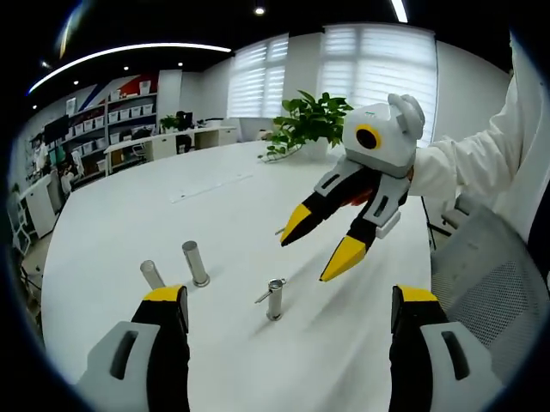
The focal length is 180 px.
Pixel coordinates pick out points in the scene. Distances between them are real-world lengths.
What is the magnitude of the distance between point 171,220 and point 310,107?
2.587 feet

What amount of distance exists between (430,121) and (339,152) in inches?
61.42

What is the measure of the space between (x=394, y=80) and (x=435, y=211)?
5.842 feet

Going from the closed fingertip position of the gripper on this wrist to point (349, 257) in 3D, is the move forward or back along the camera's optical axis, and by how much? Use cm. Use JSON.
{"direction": "forward", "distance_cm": 3.1}

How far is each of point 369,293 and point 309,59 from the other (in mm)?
3094

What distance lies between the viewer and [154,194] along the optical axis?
0.431 metres

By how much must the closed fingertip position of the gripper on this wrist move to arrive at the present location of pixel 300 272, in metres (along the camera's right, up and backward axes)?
(0.017, -0.033, -0.141)

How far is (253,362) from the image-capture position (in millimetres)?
134

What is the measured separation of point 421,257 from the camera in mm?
292

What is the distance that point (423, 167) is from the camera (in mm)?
178

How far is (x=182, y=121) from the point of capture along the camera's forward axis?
8.996ft

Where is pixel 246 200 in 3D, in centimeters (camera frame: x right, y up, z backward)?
(-10.0, 2.4, -44.4)

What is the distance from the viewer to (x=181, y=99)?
377.8cm

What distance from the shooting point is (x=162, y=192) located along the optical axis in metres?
0.445

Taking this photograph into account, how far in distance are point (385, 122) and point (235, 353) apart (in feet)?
0.871

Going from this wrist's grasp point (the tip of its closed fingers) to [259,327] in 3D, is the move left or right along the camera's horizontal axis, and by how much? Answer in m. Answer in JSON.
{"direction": "left", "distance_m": 0.034}

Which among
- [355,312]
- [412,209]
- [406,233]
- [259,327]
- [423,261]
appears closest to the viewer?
[259,327]

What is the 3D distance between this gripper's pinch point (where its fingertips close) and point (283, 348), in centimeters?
9.7

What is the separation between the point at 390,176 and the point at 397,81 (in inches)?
97.76

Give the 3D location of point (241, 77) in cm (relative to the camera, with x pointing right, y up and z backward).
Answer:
(-98.1, 284.8, -307.0)

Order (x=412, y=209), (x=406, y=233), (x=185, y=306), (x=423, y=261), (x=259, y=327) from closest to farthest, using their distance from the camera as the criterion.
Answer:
1. (x=185, y=306)
2. (x=259, y=327)
3. (x=423, y=261)
4. (x=406, y=233)
5. (x=412, y=209)

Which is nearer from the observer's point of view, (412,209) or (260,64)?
(412,209)

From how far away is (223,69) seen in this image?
129.47 inches

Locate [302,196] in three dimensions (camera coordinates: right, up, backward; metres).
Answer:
(0.041, 0.035, -0.488)

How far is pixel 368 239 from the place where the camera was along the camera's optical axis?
0.149 m

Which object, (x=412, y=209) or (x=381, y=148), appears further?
(x=412, y=209)
